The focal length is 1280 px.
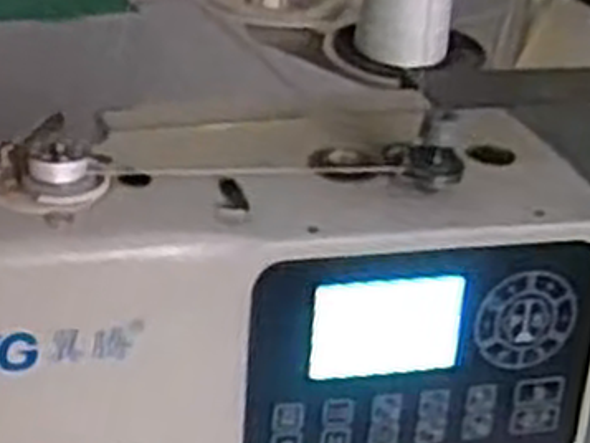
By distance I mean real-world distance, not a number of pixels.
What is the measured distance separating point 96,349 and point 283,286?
0.075m

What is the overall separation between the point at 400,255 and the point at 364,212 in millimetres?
22

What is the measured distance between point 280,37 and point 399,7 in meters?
0.124

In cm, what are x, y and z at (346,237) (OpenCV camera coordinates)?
(1.9, 0.6, 49.0)

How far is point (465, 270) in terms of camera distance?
51.4 centimetres

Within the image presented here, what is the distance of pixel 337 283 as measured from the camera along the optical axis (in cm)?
50.0

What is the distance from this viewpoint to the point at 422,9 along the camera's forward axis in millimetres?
918

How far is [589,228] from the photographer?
530mm

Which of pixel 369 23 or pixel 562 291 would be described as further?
pixel 369 23

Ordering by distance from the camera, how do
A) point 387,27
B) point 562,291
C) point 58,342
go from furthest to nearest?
point 387,27 > point 562,291 > point 58,342

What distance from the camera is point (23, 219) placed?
479mm

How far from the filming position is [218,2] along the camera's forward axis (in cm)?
104.4

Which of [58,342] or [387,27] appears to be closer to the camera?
[58,342]

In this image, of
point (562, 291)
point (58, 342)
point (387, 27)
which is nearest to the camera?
point (58, 342)

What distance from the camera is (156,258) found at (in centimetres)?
48.5

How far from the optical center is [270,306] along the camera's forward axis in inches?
19.59

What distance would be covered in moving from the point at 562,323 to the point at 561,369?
0.022 metres

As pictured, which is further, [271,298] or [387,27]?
[387,27]

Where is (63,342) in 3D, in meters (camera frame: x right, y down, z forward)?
(-0.088, 0.046, 0.481)

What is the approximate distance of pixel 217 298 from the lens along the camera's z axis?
494mm

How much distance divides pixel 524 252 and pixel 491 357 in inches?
1.87

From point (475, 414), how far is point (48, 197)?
0.201 metres

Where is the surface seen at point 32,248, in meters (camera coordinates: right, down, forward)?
(-0.098, 0.010, 0.474)
